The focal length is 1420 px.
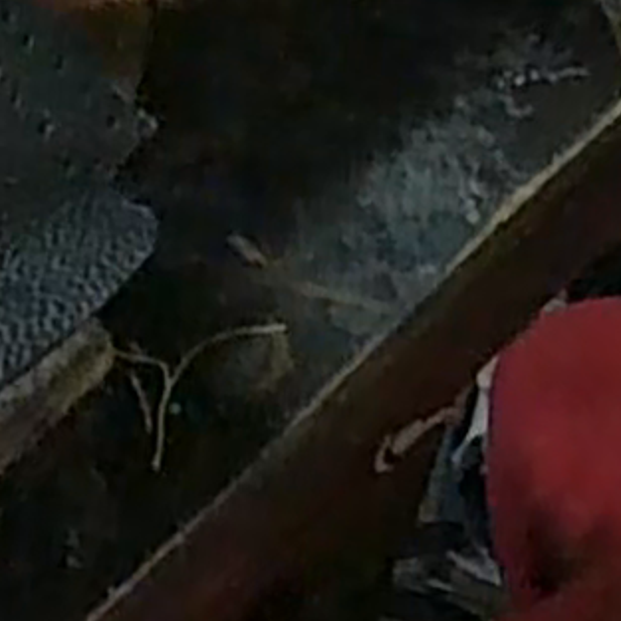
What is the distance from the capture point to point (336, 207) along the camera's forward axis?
303mm

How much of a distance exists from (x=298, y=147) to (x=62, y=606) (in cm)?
11.1

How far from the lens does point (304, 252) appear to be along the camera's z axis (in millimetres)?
297

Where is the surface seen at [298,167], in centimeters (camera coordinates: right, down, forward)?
(-0.3, -3.1, 30.7)

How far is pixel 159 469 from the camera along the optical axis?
10.82 inches

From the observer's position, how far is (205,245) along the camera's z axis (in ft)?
0.976

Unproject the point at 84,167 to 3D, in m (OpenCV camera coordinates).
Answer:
(-0.040, -0.026, 0.251)

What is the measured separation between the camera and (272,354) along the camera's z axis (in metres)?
0.286

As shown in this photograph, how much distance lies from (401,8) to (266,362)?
97 mm

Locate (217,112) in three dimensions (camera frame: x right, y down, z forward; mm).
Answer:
(-21, -44, 313)

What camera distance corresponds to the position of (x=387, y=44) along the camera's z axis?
0.326 metres

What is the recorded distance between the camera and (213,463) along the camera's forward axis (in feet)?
0.903

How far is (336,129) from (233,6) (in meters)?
0.042

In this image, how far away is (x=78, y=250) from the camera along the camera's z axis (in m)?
0.240

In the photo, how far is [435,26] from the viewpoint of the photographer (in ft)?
1.072
